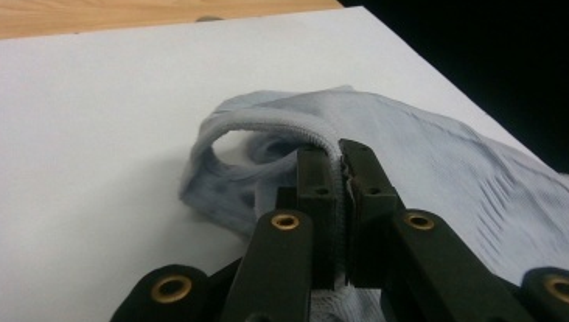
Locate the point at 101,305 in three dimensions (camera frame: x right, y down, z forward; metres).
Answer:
(-0.098, 0.078, 0.186)

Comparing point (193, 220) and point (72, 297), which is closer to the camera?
point (72, 297)

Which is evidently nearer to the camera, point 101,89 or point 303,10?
point 101,89

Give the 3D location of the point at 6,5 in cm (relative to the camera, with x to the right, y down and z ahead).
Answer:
(-26.3, -14.8, 33.0)

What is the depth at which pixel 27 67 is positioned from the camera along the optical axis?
26.8cm

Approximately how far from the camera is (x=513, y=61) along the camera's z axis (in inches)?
25.33

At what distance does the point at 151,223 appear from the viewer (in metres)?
0.221

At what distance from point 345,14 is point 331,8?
0.157ft

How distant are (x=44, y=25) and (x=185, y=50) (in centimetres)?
13.3

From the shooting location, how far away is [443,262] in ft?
0.196

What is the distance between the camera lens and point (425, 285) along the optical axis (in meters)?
0.057

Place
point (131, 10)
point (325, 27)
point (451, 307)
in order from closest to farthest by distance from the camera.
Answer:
point (451, 307) < point (131, 10) < point (325, 27)

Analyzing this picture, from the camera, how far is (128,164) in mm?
242

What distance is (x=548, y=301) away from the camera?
54mm

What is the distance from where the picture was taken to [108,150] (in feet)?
0.800

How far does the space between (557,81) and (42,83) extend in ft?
2.427

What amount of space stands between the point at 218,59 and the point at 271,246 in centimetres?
30.6

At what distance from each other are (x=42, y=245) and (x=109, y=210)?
38 millimetres

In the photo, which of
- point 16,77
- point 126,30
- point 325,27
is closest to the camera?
point 16,77

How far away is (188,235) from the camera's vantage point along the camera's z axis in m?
0.223

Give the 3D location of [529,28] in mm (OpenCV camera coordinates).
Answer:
(468, -253, 617)

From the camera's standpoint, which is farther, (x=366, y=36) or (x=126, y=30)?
(x=366, y=36)

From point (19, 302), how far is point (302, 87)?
0.276 m
